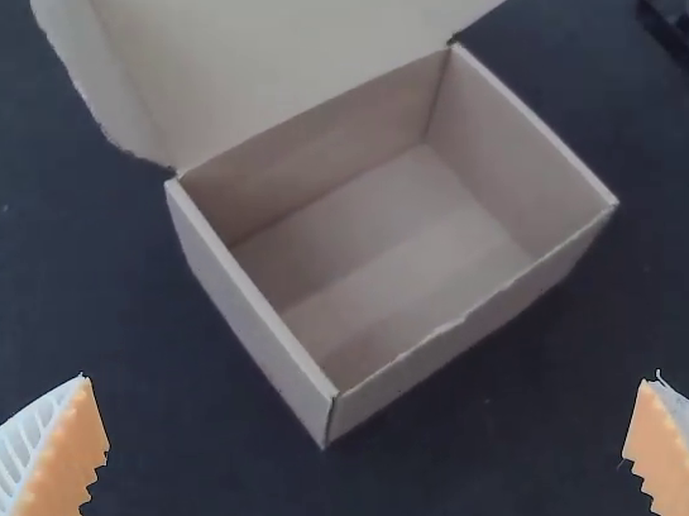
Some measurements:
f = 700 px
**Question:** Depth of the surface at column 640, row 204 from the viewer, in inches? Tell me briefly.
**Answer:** Close to 17.1 inches.

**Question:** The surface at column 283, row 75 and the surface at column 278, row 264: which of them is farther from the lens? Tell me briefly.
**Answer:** The more distant is the surface at column 278, row 264.

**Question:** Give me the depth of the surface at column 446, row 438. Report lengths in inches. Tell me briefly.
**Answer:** About 13.7 inches from the camera.

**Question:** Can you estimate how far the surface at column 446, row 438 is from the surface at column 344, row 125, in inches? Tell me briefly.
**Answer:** I'd say 6.7 inches.

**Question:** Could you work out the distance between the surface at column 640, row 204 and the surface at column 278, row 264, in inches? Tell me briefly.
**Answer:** ~9.6 inches

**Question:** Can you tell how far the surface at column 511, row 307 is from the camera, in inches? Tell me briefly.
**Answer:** Its depth is about 13.8 inches.

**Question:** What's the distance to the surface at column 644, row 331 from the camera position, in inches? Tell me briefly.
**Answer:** Looks like 15.2 inches.

